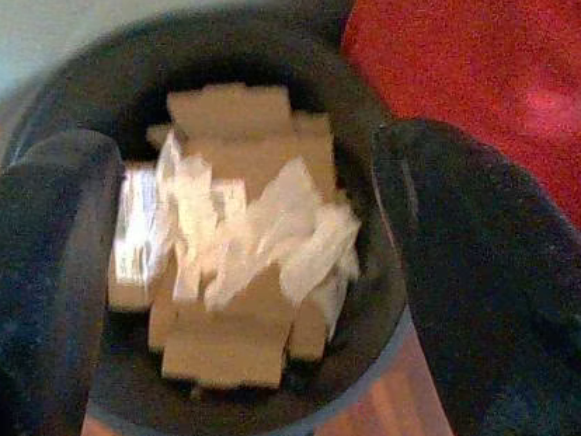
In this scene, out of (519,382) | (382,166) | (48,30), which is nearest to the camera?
(519,382)

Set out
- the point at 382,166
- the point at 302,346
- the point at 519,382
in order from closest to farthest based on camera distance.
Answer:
the point at 519,382
the point at 382,166
the point at 302,346

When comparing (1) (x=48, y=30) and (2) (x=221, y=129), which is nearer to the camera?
(1) (x=48, y=30)

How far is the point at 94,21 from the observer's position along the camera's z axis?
1.128 feet

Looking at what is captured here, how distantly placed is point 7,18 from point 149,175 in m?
0.181

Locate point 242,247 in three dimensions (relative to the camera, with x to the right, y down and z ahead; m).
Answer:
(-0.042, 0.025, 0.474)

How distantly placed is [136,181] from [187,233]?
0.198ft

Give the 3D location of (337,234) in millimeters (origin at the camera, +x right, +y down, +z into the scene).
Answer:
(37, 14, 466)

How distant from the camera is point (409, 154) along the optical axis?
8.6 cm

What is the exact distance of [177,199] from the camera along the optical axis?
1.552ft

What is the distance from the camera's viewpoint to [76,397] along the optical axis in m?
0.069

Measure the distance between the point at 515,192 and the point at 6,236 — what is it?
0.059m

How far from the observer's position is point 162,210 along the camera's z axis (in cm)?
47.2

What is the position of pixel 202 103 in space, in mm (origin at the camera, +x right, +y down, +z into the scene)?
(-70, -90, 441)

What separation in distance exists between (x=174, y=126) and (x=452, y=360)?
1.361 feet

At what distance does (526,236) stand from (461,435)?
0.028m

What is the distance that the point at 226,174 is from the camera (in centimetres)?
47.0

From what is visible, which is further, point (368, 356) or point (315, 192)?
point (315, 192)

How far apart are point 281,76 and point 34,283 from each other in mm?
392

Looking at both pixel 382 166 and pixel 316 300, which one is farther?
pixel 316 300

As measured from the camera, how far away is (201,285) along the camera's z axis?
0.469m

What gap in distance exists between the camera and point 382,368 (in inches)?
13.72

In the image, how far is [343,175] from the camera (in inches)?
18.26
